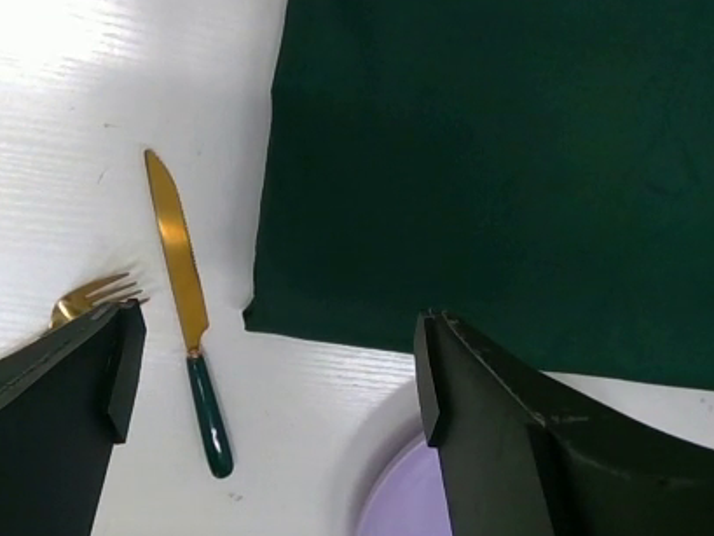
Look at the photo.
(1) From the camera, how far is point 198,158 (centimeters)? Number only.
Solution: 34.5
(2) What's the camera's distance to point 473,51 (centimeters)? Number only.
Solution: 35.7
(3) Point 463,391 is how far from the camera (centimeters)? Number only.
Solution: 11.7
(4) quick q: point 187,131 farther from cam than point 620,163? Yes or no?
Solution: no
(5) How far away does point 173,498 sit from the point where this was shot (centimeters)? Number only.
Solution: 40.8
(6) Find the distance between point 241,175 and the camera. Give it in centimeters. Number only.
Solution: 35.5
